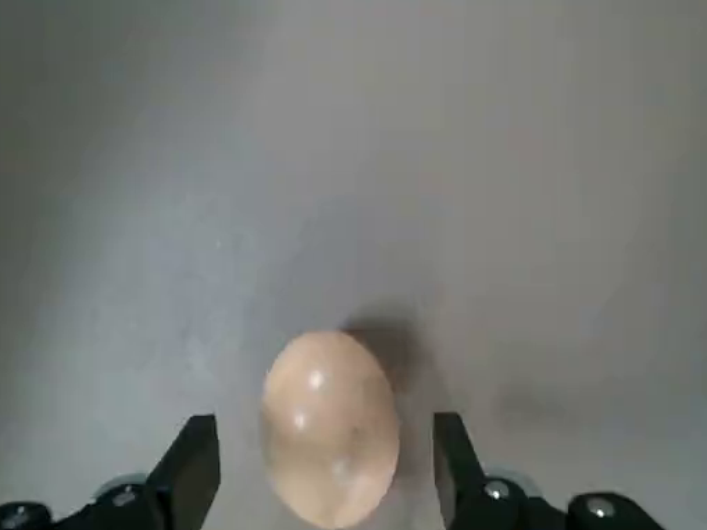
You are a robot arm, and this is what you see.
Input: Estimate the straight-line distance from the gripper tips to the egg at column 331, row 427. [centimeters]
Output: 1.0 centimeters
